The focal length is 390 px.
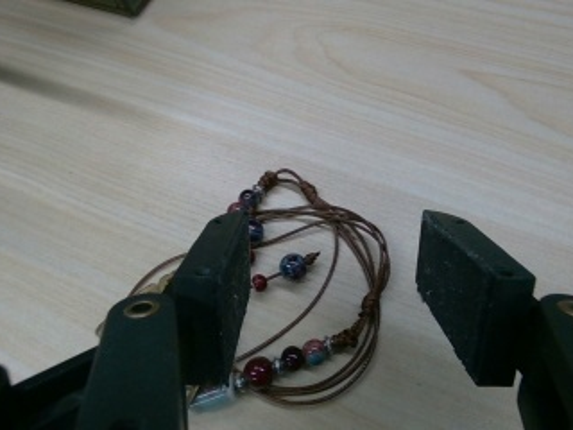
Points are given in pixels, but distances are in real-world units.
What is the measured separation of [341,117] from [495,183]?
7.0cm

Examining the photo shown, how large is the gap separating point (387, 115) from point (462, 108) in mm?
33

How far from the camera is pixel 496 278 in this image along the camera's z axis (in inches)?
2.54

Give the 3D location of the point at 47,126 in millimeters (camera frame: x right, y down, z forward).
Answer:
(-111, -41, 184)

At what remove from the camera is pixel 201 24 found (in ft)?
0.67

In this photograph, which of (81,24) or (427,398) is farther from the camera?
(81,24)

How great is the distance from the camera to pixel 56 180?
172mm

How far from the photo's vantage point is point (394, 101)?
0.17 m

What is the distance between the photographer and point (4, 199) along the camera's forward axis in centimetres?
17.0

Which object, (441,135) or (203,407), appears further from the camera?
(441,135)

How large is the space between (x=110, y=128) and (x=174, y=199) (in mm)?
51

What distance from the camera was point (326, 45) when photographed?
0.19 metres

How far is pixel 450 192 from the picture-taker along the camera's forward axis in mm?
153

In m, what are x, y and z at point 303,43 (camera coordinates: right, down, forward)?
(0.009, -0.085, 0.192)

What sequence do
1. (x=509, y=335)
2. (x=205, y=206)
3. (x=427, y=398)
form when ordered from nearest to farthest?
(x=509, y=335) → (x=427, y=398) → (x=205, y=206)

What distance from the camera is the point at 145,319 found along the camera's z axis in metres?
0.06

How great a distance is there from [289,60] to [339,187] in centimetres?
7.3

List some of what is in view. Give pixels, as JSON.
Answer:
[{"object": "brown corded bracelet", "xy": [317, 296]}, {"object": "beaded cord", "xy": [344, 269]}]
